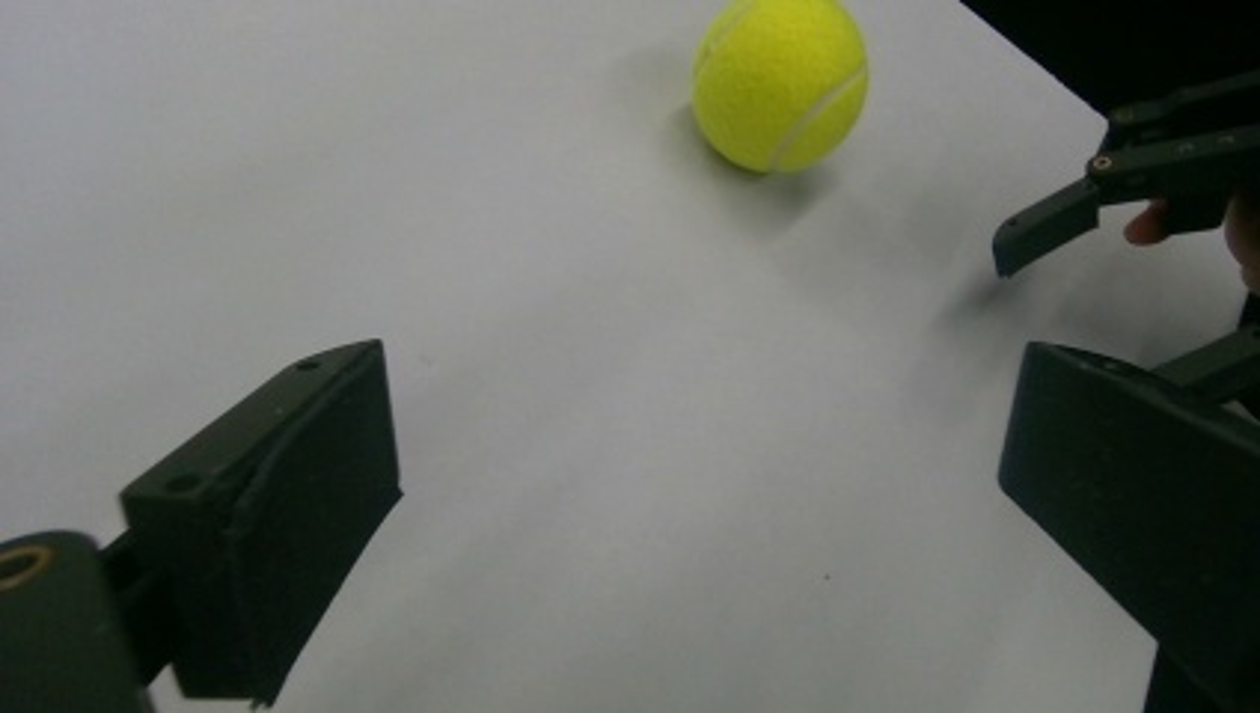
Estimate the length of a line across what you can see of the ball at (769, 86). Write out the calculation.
Actual size ~ 6.3 cm
Endpoints: (693, 86), (869, 86)
Apparent size = 869 - 693 = 176 px
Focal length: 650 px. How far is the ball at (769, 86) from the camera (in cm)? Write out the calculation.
Distance = focal length * actual size / apparent size = 650 * 6.3 / 176 = 23.3 cm
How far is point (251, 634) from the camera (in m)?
0.063
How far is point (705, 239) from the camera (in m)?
0.246
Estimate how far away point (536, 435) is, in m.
0.192
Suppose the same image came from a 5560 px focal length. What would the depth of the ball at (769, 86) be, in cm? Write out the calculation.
Distance = focal length * actual size / apparent size = 5560 * 6.3 / 176 = 199.0 cm
